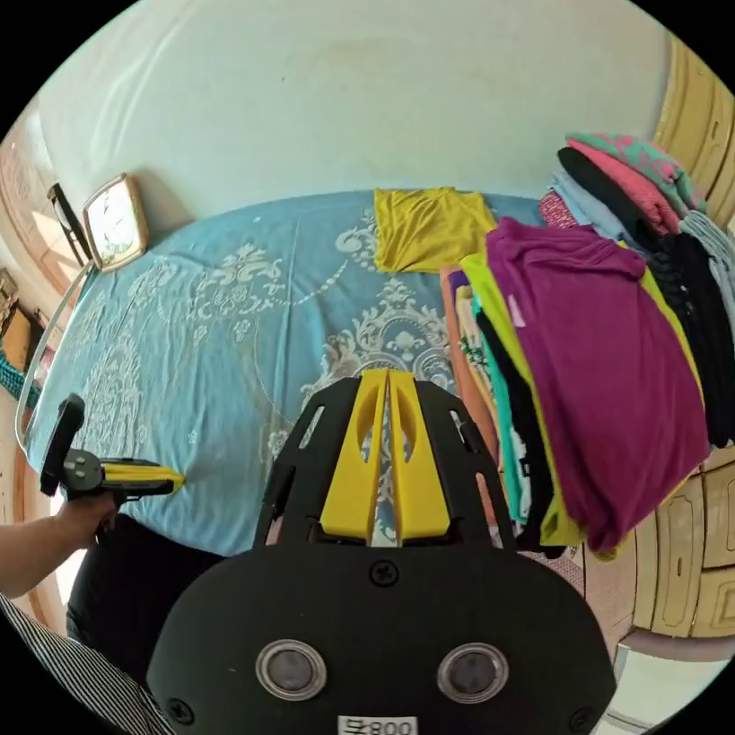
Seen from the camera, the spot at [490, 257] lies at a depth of 23.3 centimetres.
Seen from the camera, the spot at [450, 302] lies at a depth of 40.3 centimetres.
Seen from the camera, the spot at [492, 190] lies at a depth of 67.7 centimetres.
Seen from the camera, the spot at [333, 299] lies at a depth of 47.3 centimetres.
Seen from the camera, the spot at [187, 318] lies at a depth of 49.4 centimetres.
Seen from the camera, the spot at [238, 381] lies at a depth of 40.2 centimetres.
